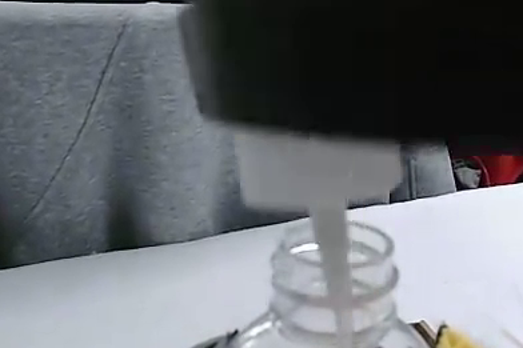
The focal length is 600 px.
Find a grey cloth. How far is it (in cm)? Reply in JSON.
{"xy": [47, 136], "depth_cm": 44.9}
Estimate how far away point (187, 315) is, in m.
0.435
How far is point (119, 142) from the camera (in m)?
0.467
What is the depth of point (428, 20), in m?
0.059
